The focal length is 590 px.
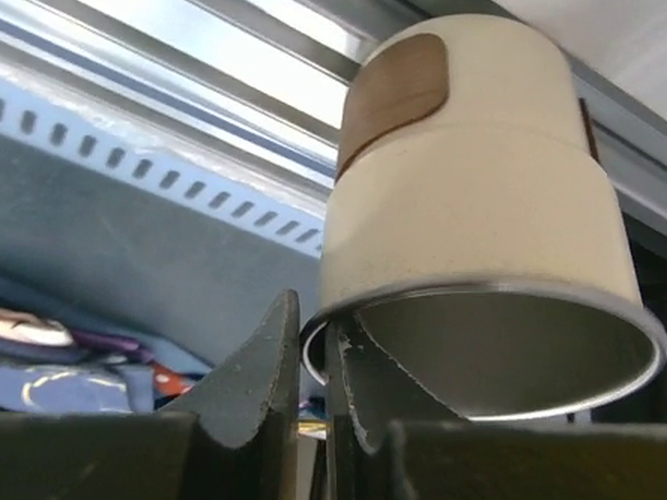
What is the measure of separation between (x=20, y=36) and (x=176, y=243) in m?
0.135

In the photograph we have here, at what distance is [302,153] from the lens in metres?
0.212

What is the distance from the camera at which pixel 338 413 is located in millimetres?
75

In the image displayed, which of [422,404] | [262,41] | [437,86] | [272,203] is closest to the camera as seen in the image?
[422,404]

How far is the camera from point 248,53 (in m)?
0.170

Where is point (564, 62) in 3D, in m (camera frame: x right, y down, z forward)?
(0.059, -0.048, 0.146)

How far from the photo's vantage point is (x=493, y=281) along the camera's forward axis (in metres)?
0.102

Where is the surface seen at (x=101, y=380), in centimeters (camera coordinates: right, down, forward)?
(-16.5, 9.3, 42.4)

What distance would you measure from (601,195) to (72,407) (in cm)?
46.9

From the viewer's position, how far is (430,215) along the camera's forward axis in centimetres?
11.3

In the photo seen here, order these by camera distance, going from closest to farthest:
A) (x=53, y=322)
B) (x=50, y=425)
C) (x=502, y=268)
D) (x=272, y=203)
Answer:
1. (x=50, y=425)
2. (x=502, y=268)
3. (x=272, y=203)
4. (x=53, y=322)

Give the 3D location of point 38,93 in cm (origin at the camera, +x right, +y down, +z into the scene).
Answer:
(-10.2, -5.4, 19.8)

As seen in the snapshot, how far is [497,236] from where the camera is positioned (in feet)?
0.348

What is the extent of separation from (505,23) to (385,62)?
0.031 metres

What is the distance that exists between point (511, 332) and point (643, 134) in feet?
0.256

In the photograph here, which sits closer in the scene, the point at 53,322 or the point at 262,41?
the point at 262,41

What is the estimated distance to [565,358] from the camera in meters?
0.151

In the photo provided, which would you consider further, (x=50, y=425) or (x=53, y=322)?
(x=53, y=322)

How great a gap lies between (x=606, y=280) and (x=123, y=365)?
1.269 ft

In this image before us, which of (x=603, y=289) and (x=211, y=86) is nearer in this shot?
(x=603, y=289)

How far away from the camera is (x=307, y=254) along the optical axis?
283mm

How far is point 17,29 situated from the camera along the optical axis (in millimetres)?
173

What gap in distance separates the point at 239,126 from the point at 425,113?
9.3 centimetres
